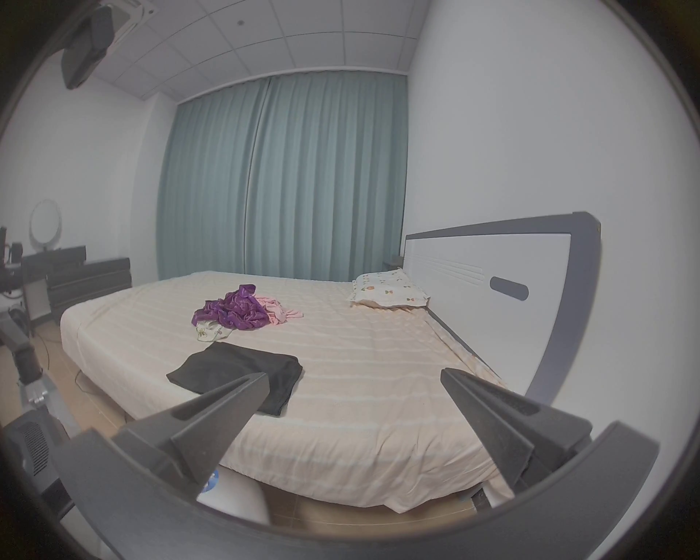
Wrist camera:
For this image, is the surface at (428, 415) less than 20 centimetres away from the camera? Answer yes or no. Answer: no
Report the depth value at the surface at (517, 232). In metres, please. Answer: 0.393 metres
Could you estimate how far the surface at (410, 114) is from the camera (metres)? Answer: 1.556 metres
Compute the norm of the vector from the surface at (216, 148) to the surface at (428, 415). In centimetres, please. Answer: 298.1 centimetres
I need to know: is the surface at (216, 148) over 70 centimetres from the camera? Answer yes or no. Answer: yes
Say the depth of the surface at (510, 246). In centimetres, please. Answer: 41.7 centimetres
